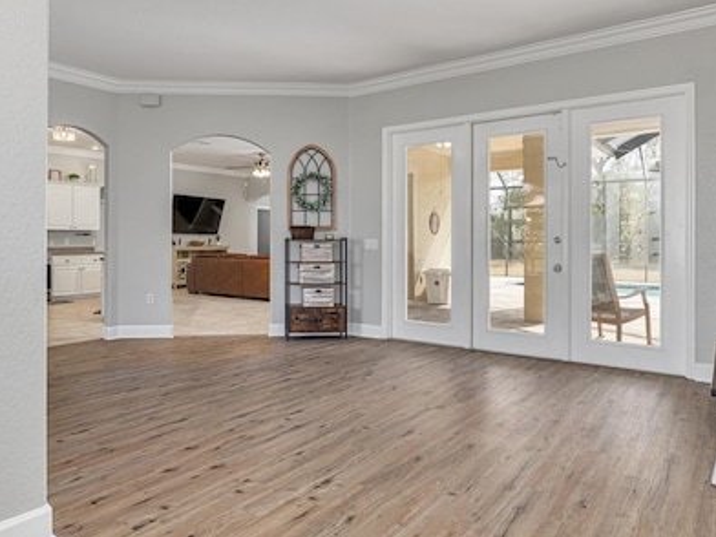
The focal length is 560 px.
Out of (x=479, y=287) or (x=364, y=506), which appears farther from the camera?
(x=479, y=287)

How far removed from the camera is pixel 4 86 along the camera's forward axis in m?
1.72

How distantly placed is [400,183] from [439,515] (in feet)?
13.6

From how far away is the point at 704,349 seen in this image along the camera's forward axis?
14.9ft

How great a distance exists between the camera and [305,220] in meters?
6.13

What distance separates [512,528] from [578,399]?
6.53 ft

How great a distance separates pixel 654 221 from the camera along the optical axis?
470cm

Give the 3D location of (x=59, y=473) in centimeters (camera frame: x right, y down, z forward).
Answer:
(-137, 94, 248)

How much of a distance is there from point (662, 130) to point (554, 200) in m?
0.93

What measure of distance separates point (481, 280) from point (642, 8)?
251cm

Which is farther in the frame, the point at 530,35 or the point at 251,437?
the point at 530,35

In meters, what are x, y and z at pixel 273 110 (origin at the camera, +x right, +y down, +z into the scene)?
(-0.95, -1.74, 6.06)

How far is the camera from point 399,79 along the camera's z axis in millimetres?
5795

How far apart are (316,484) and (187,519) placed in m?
0.59

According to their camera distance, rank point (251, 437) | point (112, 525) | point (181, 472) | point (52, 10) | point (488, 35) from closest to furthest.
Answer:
point (112, 525) → point (181, 472) → point (251, 437) → point (52, 10) → point (488, 35)

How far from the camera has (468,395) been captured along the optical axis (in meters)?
4.01

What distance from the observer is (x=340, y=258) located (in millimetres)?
6168

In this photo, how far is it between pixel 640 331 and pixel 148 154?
16.1ft

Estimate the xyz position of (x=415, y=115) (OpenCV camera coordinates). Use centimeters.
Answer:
(56, -156, 578)

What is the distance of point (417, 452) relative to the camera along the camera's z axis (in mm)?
2933

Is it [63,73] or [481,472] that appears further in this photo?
[63,73]

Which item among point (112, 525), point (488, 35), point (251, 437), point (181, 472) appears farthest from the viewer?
point (488, 35)

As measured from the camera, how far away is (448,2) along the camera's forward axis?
406 centimetres
